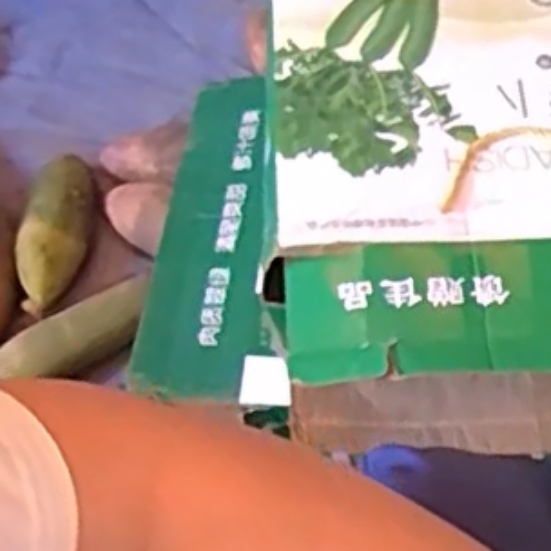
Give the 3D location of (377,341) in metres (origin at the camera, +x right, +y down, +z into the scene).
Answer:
(0.064, 0.041, 0.653)

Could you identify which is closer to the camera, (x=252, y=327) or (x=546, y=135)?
(x=546, y=135)

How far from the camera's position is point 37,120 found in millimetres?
1188

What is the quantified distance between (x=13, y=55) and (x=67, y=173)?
0.26 metres

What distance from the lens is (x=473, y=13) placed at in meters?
0.78

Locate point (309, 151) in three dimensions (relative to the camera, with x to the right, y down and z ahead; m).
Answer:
(0.023, -0.084, 0.718)

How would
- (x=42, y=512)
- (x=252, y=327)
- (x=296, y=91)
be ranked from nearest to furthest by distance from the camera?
1. (x=42, y=512)
2. (x=296, y=91)
3. (x=252, y=327)

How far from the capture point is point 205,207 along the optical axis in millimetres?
911

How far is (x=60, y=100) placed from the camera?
1201mm

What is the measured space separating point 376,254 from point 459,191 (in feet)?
0.25

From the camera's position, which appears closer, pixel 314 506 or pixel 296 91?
pixel 314 506

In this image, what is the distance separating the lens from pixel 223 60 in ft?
4.07

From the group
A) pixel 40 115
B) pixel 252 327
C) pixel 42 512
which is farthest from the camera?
pixel 40 115

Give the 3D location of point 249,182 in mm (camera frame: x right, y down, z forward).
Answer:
(-22, -81, 920)

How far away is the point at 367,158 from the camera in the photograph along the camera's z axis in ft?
2.34

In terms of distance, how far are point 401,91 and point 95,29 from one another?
24.87 inches

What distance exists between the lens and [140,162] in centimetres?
106.9

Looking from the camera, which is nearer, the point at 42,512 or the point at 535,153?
the point at 42,512

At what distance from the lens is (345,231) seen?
68.4cm

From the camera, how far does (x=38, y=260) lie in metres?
1.04

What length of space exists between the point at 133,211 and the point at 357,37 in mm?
359

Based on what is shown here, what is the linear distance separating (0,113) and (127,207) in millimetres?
225

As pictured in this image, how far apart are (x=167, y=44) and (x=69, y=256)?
0.33m
